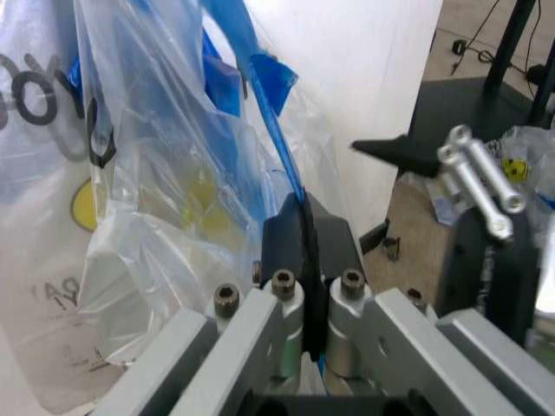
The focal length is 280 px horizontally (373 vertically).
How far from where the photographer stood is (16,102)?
202 millimetres

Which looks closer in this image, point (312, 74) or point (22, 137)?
point (22, 137)

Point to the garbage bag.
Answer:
(270, 113)

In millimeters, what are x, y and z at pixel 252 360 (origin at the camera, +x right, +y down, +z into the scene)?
(-6, 27, 68)

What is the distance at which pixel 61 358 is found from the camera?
0.284 m

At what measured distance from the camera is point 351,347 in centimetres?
8.8

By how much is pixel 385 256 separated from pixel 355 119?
0.363m

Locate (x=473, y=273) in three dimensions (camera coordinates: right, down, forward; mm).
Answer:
(120, 29, 171)

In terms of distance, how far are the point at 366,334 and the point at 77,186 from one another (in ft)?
0.848

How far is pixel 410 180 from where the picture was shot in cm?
90.1

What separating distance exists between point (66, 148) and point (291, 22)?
0.267 meters

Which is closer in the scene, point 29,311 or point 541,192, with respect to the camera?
point 29,311

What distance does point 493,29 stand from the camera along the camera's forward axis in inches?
67.92

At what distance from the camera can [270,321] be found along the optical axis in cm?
7.5

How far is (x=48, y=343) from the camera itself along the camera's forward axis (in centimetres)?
27.3

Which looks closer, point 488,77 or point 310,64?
point 310,64

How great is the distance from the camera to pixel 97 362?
0.992 feet

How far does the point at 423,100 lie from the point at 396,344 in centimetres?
125.5
